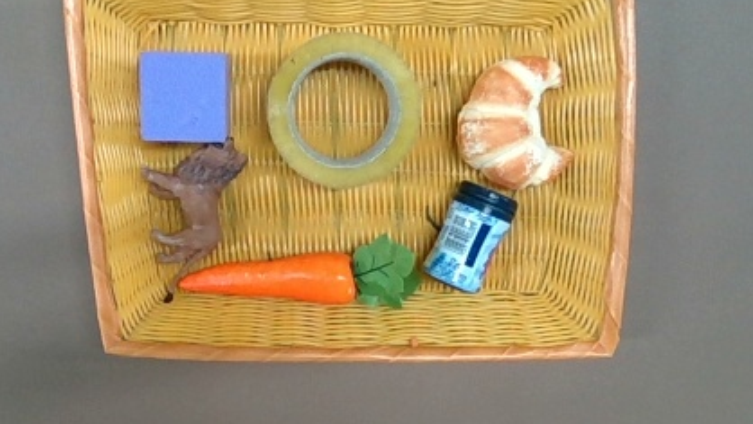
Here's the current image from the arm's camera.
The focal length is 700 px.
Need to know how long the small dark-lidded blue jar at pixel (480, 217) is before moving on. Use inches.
~3.1 in

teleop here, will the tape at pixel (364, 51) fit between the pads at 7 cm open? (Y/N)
N

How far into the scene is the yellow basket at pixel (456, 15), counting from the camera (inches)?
~20.3 in

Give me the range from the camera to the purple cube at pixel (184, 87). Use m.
~0.482 m

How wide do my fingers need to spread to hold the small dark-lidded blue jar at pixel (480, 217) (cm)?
~4.2 cm

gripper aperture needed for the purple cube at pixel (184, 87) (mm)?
~60 mm

